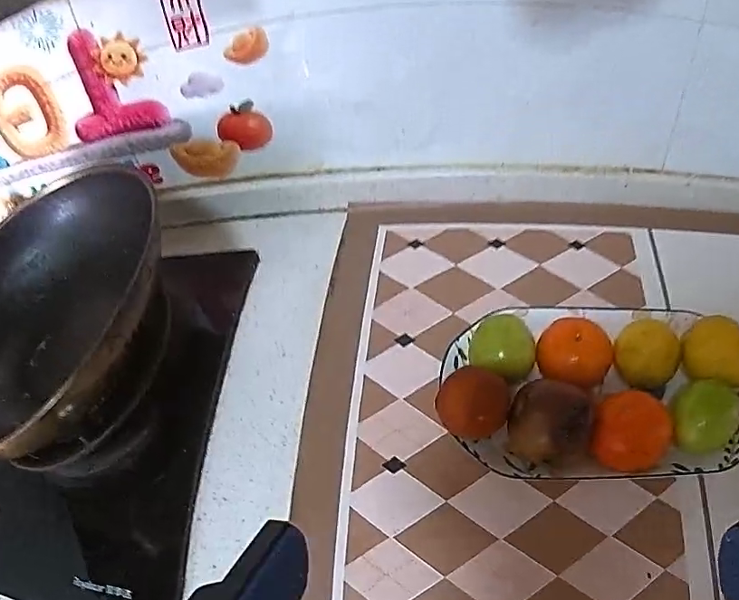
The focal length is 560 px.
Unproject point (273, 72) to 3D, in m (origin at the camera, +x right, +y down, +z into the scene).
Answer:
(-0.102, -0.220, 0.507)

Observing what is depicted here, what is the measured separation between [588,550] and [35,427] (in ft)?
1.37

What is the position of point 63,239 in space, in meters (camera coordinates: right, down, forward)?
(-0.330, -0.072, 0.525)

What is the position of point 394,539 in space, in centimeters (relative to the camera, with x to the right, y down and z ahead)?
(1.3, 17.8, 38.7)

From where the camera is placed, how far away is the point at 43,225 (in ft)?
1.72

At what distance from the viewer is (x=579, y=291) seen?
0.50 meters

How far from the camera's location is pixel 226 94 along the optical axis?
530mm

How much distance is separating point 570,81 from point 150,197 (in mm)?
386

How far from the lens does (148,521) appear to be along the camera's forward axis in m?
0.43

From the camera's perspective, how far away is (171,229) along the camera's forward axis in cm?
66.4

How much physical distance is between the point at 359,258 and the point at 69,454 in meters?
0.34

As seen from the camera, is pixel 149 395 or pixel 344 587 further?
pixel 149 395

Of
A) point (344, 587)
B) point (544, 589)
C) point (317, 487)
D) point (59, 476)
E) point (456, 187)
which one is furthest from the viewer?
point (456, 187)

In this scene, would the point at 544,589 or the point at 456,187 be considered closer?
the point at 544,589

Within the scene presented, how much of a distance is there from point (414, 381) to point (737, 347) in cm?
27.1

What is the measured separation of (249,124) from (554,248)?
1.128 feet

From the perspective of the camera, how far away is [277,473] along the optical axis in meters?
0.44

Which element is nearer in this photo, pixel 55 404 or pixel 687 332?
pixel 55 404

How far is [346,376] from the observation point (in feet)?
1.59

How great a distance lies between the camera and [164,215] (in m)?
0.66

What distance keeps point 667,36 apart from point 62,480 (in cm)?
69.6

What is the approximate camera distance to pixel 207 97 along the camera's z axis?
21.05 inches

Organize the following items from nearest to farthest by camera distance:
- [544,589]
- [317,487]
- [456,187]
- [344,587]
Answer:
[544,589] < [344,587] < [317,487] < [456,187]
